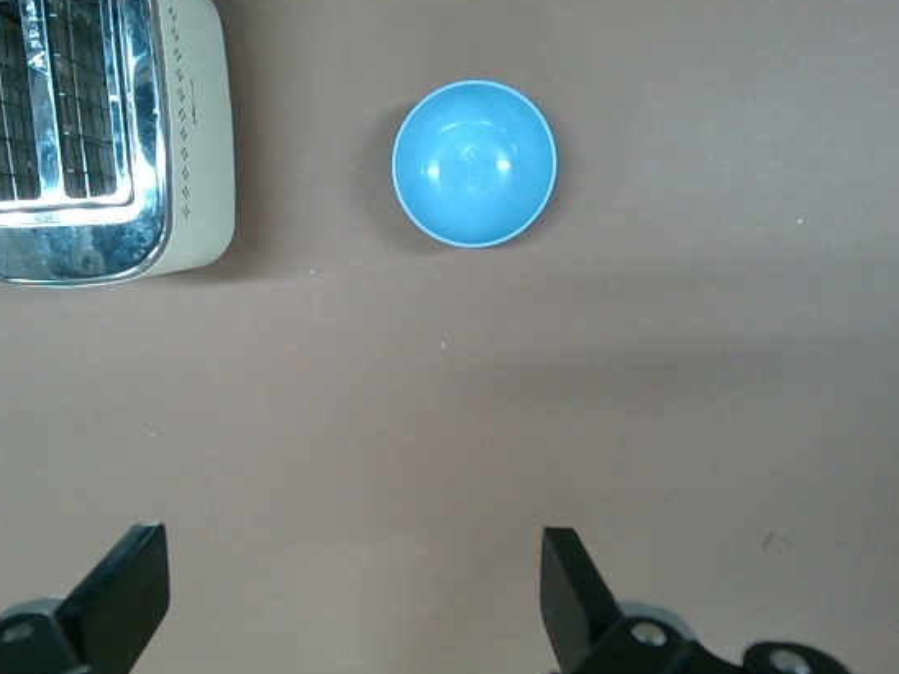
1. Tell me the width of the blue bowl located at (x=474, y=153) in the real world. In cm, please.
13.8cm.
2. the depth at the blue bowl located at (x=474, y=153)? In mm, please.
561mm.
